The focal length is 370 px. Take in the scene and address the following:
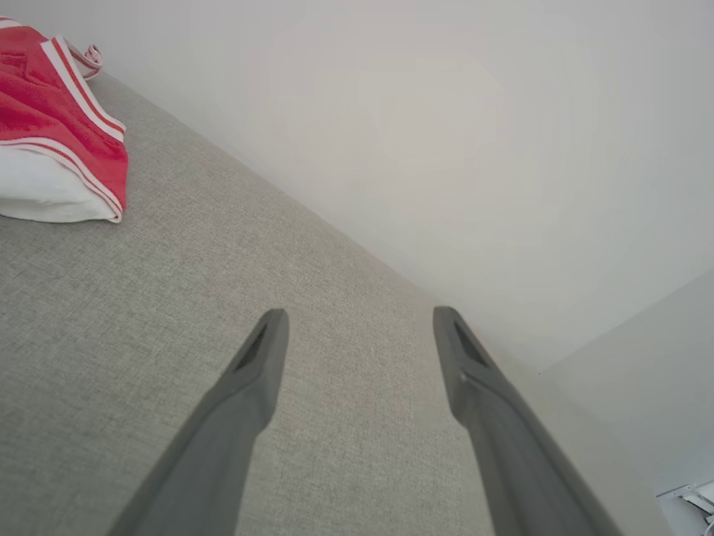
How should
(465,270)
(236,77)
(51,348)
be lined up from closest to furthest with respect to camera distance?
1. (51,348)
2. (236,77)
3. (465,270)

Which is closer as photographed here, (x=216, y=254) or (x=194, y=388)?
(x=194, y=388)

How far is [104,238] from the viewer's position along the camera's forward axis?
0.745 ft

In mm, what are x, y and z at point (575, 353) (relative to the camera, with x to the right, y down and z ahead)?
(476, 187, 787)

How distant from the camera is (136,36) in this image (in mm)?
438

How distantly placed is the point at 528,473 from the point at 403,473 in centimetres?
21.2

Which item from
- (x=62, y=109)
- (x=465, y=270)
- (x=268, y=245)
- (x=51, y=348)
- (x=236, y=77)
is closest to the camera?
(x=51, y=348)

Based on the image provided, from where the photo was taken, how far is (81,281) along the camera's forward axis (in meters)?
0.201

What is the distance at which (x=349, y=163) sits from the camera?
531mm

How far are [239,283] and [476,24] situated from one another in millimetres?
411

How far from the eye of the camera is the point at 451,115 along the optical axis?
489 millimetres

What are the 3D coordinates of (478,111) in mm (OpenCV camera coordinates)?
(164, -212, 484)

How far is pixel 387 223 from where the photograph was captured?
1.936 ft

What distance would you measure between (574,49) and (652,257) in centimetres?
40.8

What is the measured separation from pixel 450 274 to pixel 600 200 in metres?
0.264

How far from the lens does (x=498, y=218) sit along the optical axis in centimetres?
58.2

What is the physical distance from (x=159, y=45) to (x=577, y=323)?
33.00 inches

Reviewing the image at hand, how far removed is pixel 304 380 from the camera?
24.4cm

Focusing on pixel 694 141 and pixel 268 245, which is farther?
pixel 694 141

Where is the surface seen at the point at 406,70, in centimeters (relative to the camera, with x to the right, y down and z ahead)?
(6.3, -25.2, 45.7)

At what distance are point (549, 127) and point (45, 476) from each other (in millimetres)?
597

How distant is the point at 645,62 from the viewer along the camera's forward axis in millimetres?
447

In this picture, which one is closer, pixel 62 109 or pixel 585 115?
pixel 62 109
